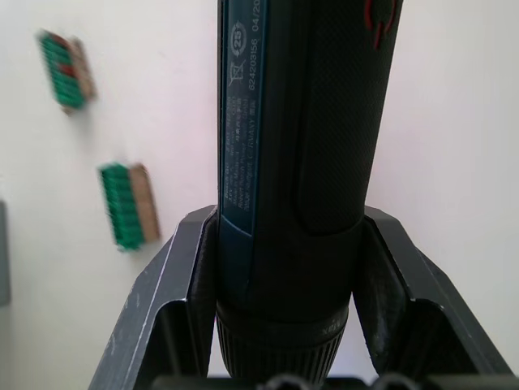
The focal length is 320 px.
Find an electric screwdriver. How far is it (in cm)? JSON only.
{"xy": [305, 64], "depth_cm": 5.5}
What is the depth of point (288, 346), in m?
0.07
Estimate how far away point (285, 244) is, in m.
0.07
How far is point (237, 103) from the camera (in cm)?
6.2
